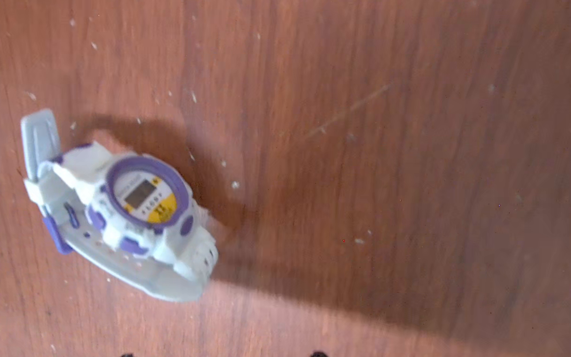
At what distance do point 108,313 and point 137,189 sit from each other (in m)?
0.07

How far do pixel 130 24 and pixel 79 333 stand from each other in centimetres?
12.7

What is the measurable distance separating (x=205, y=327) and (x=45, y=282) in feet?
0.25

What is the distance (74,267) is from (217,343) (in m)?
0.07

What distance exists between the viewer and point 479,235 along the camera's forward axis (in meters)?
0.11

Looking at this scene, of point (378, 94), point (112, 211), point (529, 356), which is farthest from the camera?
point (529, 356)

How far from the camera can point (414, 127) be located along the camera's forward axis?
0.10 meters

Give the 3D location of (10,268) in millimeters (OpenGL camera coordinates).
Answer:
(-125, -38, -120)

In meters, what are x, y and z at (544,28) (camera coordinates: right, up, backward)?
(0.062, 0.034, -0.094)

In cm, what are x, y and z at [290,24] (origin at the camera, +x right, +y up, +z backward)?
(0.0, 4.1, -9.4)

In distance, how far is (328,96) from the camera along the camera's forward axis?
99 millimetres

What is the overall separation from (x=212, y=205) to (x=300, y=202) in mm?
31

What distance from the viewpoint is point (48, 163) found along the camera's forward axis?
0.285 feet

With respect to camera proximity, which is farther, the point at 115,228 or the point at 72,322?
the point at 72,322

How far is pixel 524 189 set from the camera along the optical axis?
10.4cm

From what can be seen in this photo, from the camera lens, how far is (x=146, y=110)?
0.10 m

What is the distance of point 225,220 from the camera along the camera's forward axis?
110 millimetres

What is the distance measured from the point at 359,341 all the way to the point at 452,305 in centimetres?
3.3

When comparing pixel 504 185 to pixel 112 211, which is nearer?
pixel 112 211

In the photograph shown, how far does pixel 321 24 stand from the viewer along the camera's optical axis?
3.68 inches

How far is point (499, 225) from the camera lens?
10.7 cm

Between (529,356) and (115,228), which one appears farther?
(529,356)

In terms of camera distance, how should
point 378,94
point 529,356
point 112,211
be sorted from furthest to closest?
point 529,356 > point 378,94 > point 112,211
